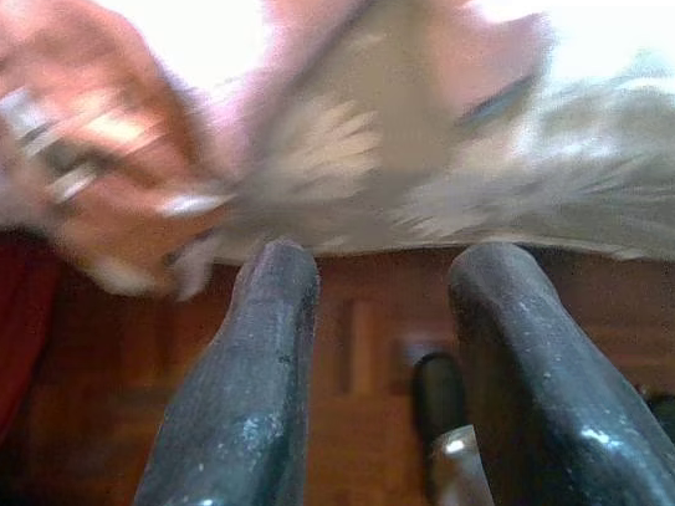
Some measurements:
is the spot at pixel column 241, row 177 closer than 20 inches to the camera yes
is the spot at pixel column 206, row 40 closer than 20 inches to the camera yes
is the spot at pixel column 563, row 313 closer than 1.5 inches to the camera no
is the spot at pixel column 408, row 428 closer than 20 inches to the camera no
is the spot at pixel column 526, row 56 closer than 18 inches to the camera yes
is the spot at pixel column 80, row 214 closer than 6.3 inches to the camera no
